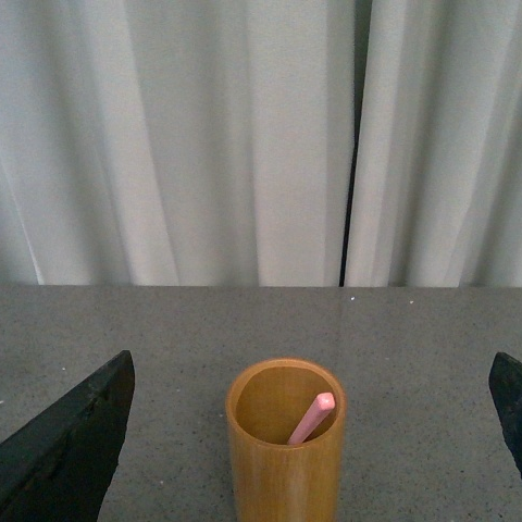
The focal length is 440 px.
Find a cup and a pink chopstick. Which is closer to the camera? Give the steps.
Cup: pixel (285, 483), depth ~ 26.7 cm
Pink chopstick: pixel (322, 407), depth ~ 19.5 cm
Compare the depths: 19.5 < 26.7
Answer: pink chopstick
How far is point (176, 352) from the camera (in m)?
0.527
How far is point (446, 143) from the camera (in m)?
0.554
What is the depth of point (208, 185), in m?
0.591
